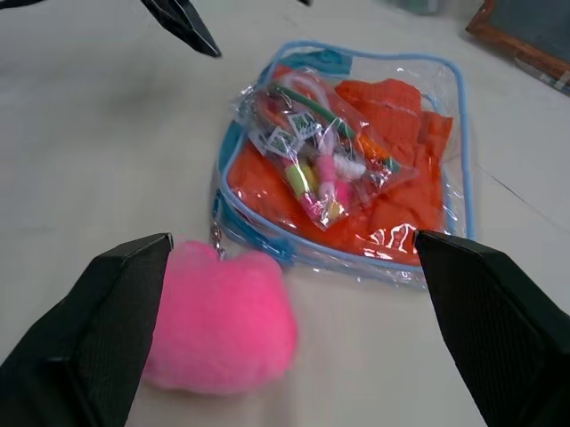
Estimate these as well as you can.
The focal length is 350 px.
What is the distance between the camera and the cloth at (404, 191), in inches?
10.5 in
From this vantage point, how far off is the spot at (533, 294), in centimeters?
6.3 cm
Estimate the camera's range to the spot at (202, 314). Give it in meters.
0.164 m
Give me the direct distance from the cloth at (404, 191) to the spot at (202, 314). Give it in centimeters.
18.0 cm
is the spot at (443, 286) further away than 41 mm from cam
yes
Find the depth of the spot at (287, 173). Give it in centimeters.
25.0 cm
